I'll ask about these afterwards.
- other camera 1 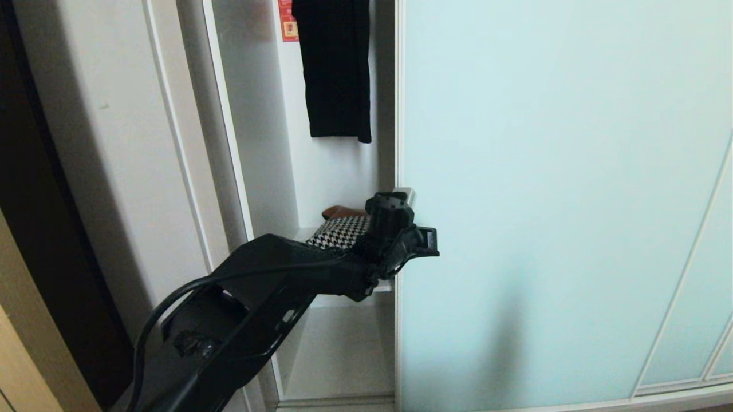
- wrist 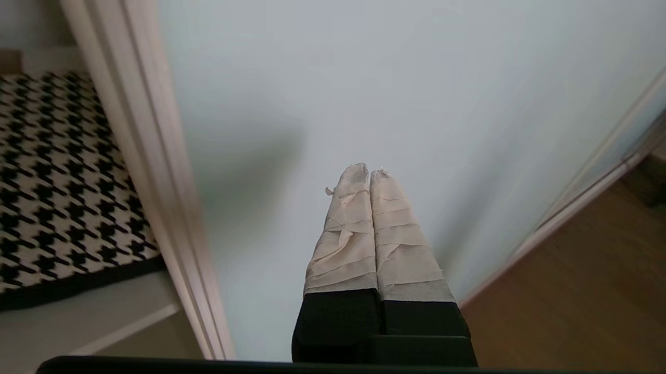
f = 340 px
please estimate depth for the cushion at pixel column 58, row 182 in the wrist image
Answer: Close to 307 millimeters.
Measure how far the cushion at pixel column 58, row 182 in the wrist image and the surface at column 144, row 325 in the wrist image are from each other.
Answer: 157 millimeters
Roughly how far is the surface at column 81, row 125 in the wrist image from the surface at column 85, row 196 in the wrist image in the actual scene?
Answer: Looks like 94 millimeters.
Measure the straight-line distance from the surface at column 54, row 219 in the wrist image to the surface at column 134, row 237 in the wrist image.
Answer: Roughly 63 millimeters in a straight line.
